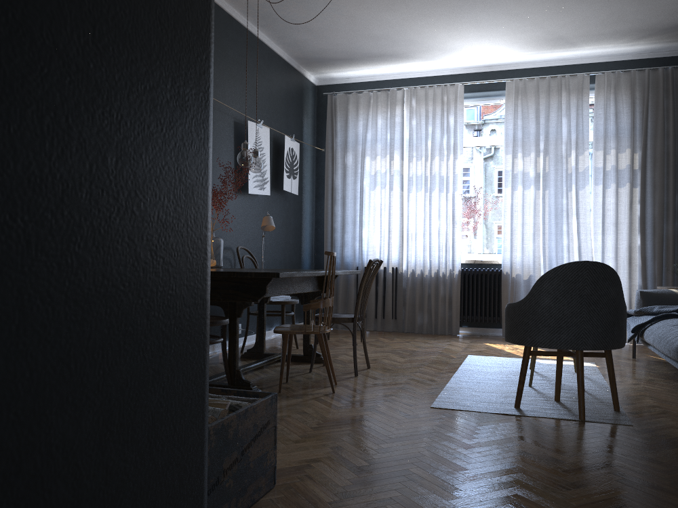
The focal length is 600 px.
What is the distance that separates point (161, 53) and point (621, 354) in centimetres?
516

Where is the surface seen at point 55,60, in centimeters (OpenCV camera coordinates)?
(-48, -32, 101)

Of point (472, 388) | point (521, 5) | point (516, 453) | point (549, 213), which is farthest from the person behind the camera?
point (549, 213)

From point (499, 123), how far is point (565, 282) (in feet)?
14.0

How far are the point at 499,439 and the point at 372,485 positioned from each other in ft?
2.76

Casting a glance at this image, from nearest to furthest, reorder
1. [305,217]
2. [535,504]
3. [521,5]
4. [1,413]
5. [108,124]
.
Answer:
[1,413], [108,124], [535,504], [521,5], [305,217]

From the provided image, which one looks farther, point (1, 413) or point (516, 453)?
point (516, 453)

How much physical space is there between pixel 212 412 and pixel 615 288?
7.31ft

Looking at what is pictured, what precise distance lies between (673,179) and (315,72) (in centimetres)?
398

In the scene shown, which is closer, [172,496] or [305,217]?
[172,496]

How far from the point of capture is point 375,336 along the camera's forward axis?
643 centimetres

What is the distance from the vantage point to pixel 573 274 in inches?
118

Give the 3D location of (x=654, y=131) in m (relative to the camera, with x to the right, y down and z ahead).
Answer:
(3.17, -1.23, 6.06)

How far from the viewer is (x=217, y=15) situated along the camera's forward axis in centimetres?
510

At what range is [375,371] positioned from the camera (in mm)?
4332

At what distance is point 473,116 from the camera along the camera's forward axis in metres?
6.99

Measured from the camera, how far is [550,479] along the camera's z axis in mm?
2188

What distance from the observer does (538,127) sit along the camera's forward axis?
6.36 metres

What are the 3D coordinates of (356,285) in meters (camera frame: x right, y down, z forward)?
(0.20, 0.37, 7.03)

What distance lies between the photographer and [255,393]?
2092 mm

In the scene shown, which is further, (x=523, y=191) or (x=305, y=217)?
(x=305, y=217)

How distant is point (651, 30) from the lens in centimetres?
565

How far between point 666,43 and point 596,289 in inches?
165
